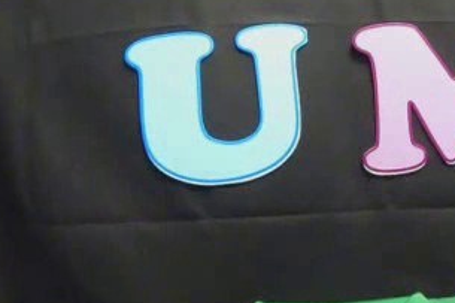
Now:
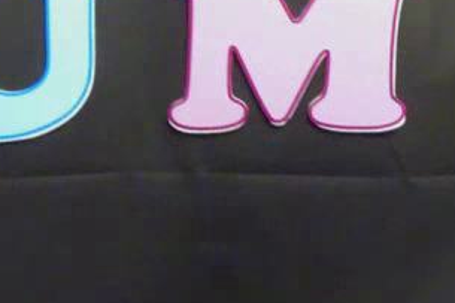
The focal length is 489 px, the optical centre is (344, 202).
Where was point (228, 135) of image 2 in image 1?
[412, 175]
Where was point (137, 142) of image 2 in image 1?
[336, 184]
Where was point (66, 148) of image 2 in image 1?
[275, 190]
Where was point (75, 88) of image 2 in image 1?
[285, 139]
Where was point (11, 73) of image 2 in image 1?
[227, 126]
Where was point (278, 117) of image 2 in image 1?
[451, 157]
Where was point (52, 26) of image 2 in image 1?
[263, 87]
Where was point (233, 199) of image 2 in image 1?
[424, 227]
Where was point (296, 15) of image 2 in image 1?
[454, 74]
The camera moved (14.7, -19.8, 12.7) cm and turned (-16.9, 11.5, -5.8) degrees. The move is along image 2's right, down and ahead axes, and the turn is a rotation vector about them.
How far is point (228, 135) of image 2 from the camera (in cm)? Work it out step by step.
In image 1: (412, 175)
Lens distortion: too large to triangulate
Depth ≈ 70.4 cm
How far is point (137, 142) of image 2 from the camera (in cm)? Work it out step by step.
In image 1: (336, 184)
Lens distortion: too large to triangulate
Depth ≈ 66.9 cm
